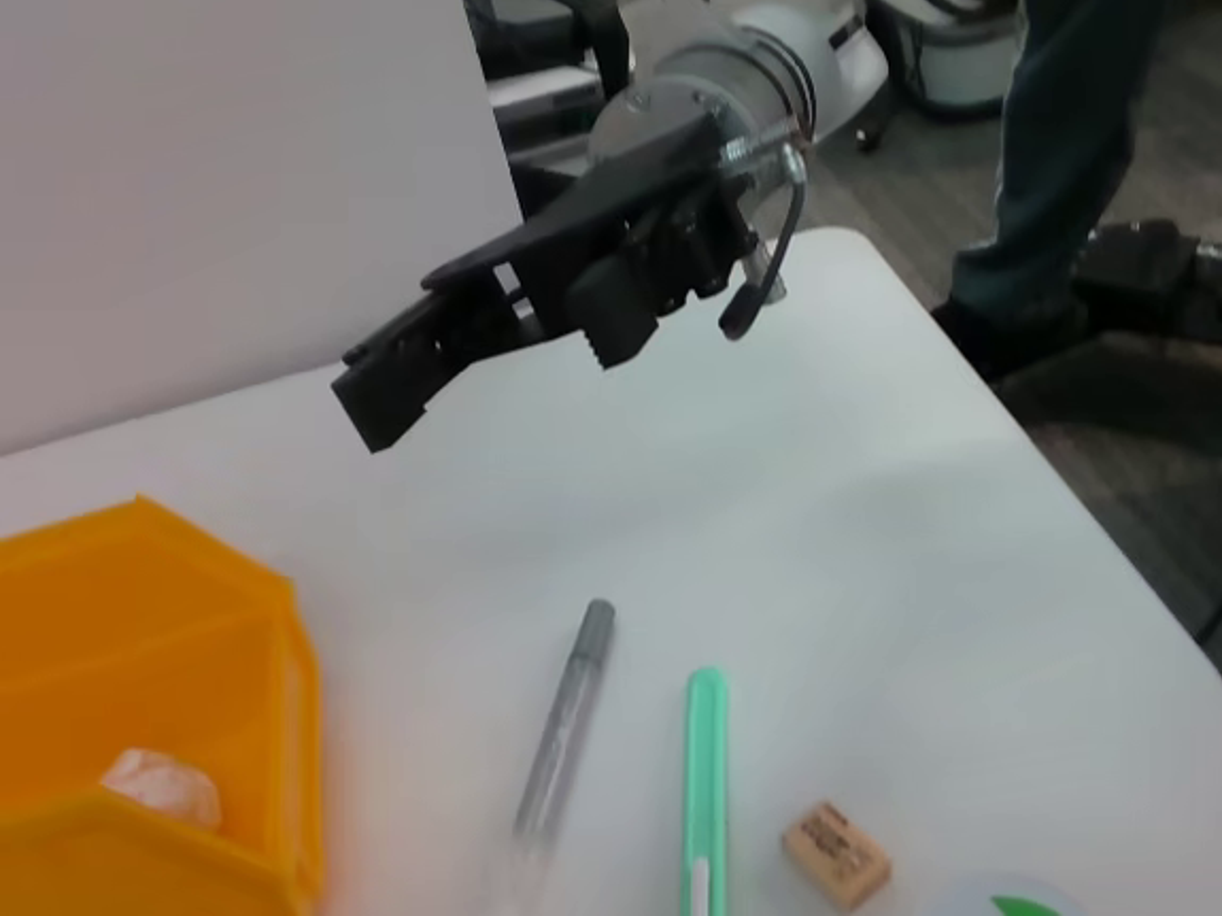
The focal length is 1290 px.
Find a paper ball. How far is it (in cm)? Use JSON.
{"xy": [162, 787], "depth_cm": 48.2}
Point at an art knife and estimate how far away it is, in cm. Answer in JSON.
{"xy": [557, 725], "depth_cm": 50.6}
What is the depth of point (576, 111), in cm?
242.6
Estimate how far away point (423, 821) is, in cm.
49.7
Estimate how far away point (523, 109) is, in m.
2.410
